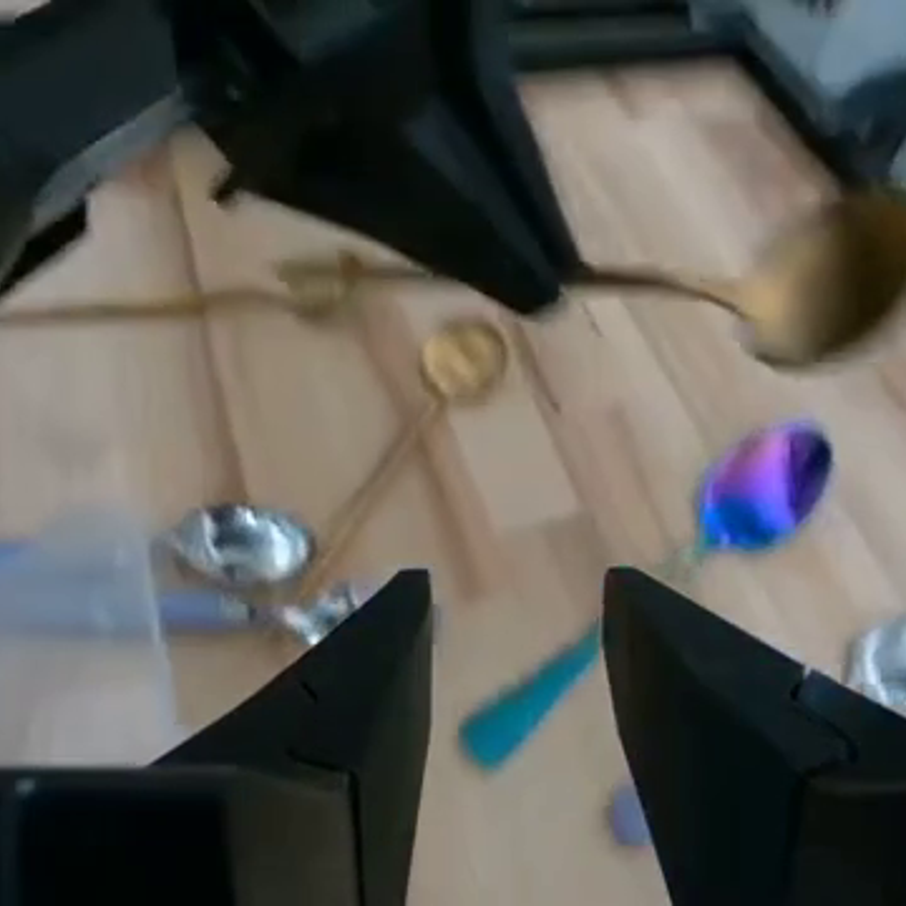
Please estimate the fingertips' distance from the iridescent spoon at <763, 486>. 25.9 cm
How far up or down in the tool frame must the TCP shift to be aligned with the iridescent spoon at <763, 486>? 7.4 cm down
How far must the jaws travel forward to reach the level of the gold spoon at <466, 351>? 28.7 cm
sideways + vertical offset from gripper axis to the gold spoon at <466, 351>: 0.4 cm to the left, 3.3 cm down
